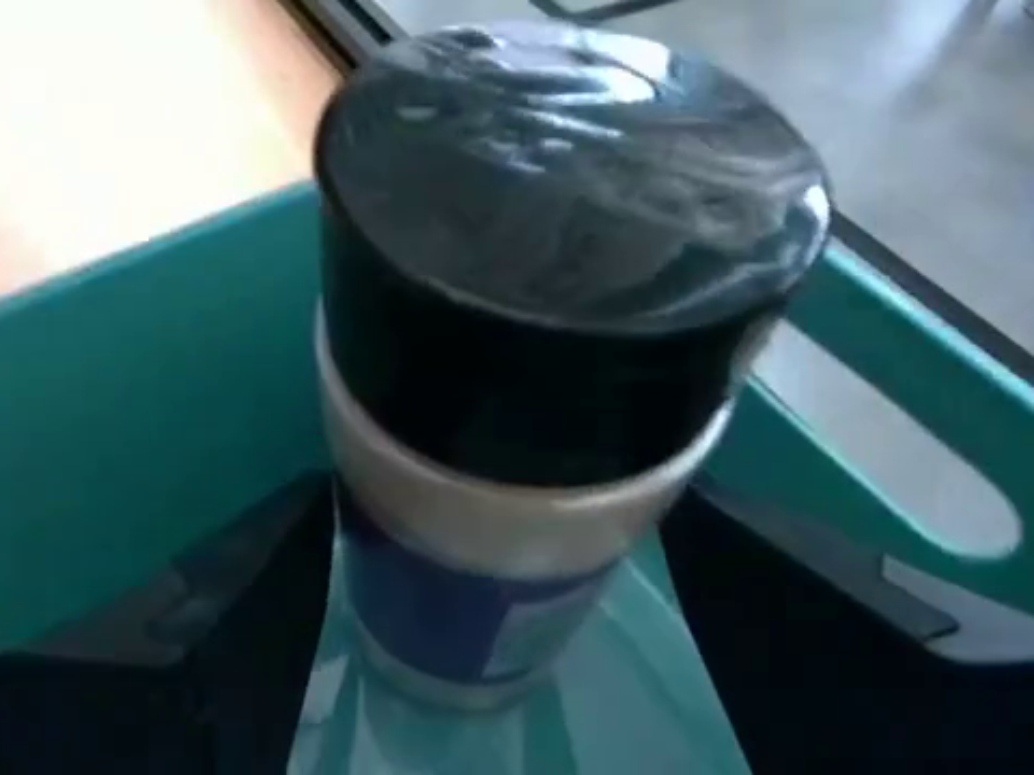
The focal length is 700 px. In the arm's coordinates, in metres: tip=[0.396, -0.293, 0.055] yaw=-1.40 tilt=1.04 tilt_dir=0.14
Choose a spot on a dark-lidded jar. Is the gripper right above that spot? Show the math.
Dark-lidded jar: at (543, 323)
Going straight down, the gripper lands at: (488, 507)
Offset right in the picture ≈ -0.004 m
Offset up in the picture ≈ -0.017 m (measured in the arm's xy plane; from this camera angle, the point appears above the landing spot)
Picture right, in the arm's axes = (cos(yaw), sin(yaw)) = (cos(-1.40), sin(-1.40)) = (0.170, -0.985)
Picture up, in the arm's axes = (-sin(yaw), cos(yaw)) = (0.985, 0.170)
Move = offset right * picture right + offset up * picture up = -0.004 * (0.170, -0.985) + (-0.017) * (0.985, 0.170) = (-0.017, 0.001) m
Goal = tip + move = (0.396, -0.293) + (-0.017, 0.001) = (0.379, -0.292) m
Length of the move = sqrt((-0.017)^2 + 0.001^2) = 0.017 m
Lined up (within 0.02 m)? 0.017 < 0.02, so yes
